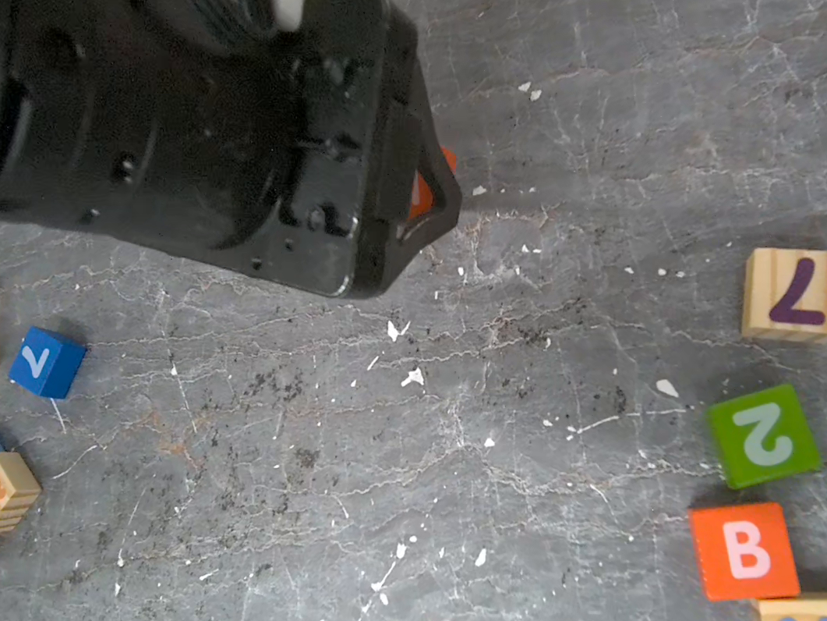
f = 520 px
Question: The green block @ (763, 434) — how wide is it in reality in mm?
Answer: Approximately 31 millimetres.

